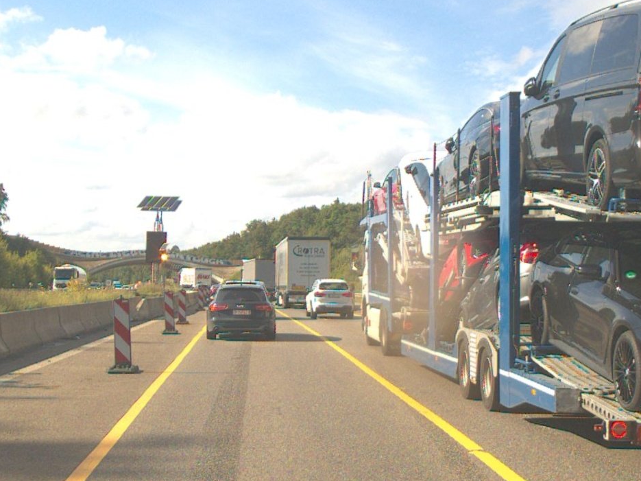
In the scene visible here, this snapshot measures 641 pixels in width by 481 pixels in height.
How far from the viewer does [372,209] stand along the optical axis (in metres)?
25.7

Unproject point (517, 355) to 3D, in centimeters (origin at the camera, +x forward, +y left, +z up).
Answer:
(1209, -215, -119)

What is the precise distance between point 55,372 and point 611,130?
37.5 feet

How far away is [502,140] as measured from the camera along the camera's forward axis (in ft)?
44.5

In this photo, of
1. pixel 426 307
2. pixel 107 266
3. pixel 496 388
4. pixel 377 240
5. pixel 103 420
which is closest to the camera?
pixel 103 420

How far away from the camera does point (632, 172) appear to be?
969 cm

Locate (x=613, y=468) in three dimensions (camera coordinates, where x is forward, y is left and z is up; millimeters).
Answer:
(9086, -2407, -1785)

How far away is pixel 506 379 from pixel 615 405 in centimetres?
341

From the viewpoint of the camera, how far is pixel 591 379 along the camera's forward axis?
35.1 feet

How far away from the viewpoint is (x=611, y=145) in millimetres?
10187

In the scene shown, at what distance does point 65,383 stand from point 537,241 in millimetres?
7509

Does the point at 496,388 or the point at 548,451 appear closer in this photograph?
the point at 548,451

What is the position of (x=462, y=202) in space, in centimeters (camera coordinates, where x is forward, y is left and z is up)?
(1588, -202, 51)

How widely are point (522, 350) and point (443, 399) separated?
2732 millimetres

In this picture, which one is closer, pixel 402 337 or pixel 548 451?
pixel 548 451

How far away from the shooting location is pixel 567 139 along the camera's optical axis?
11671 millimetres

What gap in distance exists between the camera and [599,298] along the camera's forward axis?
10.6 m

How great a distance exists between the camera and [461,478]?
8681mm

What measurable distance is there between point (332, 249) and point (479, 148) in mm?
49314

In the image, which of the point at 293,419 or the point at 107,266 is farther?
the point at 107,266

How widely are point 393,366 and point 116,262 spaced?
531 centimetres

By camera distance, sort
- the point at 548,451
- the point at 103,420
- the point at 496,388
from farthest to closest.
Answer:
the point at 496,388 > the point at 103,420 > the point at 548,451

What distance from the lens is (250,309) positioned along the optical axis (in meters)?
28.5
